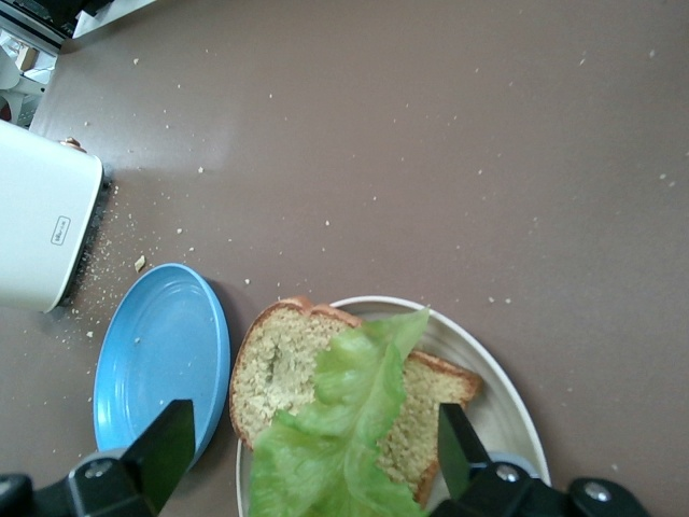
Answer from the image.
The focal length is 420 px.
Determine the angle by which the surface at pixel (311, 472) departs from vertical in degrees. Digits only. 67
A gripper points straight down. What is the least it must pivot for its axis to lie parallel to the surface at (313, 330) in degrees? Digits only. 79
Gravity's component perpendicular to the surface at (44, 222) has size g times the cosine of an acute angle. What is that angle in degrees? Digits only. 88
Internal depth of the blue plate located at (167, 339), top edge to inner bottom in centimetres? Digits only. 2.3
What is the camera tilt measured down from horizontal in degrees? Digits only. 51
